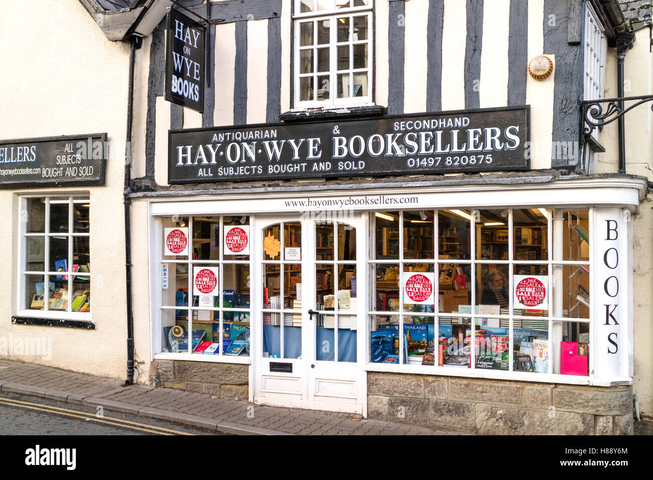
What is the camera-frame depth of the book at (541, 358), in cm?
618.8
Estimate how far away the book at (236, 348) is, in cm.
747.7
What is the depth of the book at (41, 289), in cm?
871.1
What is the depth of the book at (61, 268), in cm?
852.3
